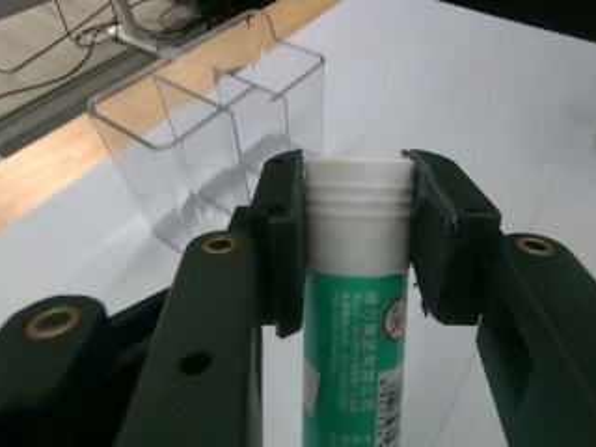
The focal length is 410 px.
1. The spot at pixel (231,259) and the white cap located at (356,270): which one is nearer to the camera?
The spot at pixel (231,259)
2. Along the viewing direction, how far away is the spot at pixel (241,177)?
23.8 centimetres
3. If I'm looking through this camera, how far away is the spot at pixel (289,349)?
22.7 centimetres
